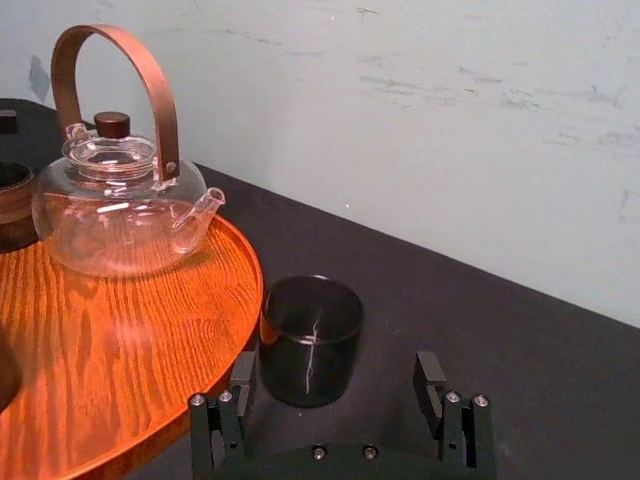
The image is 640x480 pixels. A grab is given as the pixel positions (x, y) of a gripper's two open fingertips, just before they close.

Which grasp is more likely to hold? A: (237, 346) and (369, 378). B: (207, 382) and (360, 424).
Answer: A

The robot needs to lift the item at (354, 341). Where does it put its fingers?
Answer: [[244, 331], [372, 350]]

